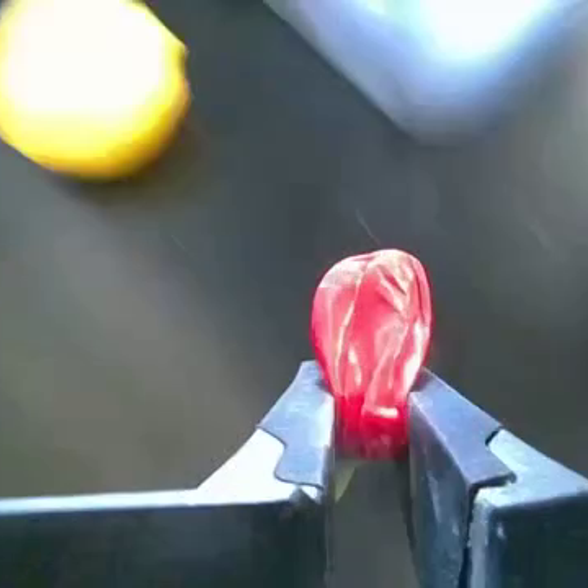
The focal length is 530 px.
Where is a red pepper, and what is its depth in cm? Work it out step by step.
Location: (371, 304)
Edges: (371, 253), (371, 458)
Span in the image = 458 - 253 = 205 px
Real span ~ 4.0 cm
Distance from the camera = focal length * real span / span in the image = 530 * 4.0 / 205 = 10.3 cm
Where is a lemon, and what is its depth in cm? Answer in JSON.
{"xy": [80, 82], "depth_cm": 18.1}
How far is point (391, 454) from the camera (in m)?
0.09
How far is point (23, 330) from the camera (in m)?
0.20
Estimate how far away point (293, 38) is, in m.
0.23
